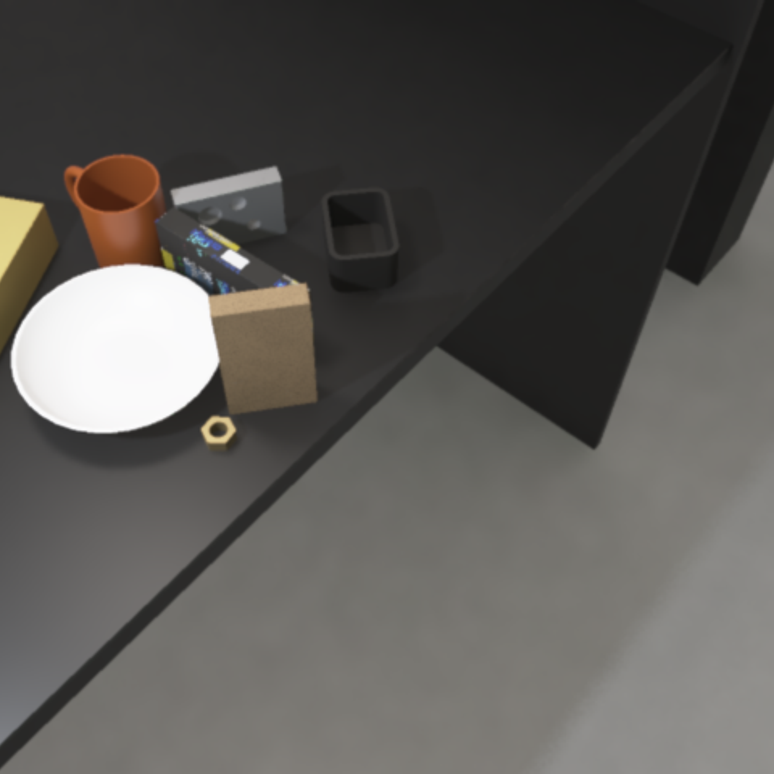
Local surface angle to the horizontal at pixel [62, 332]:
37°
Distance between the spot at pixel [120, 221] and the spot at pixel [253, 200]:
13.2 cm
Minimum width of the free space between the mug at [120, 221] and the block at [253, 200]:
0.8 cm
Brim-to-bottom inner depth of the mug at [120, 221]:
9.2 cm
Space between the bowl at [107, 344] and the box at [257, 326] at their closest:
0.6 cm
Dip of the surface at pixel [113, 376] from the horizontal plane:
0°
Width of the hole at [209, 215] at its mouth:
2.3 cm
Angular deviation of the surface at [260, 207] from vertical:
0°
